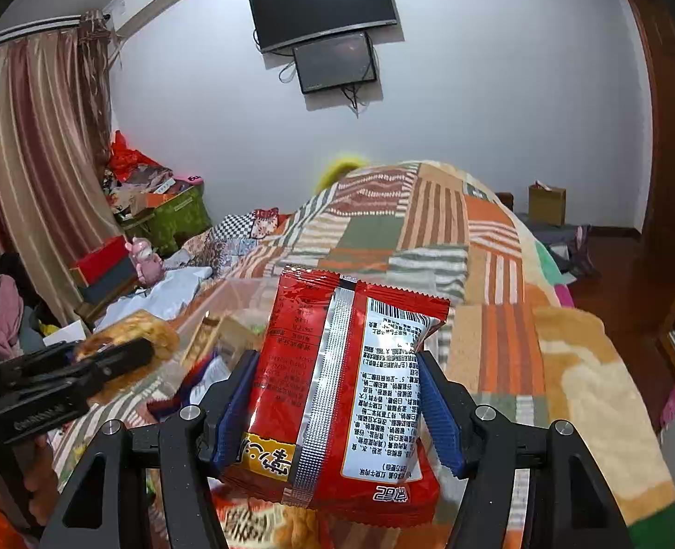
| closest between the point at <268, 249> and the point at <172, 370> | The point at <172, 370> |
| the point at <168, 203> camera range | 144.2 centimetres |
| the point at <319, 460> camera range | 8.1 centimetres |
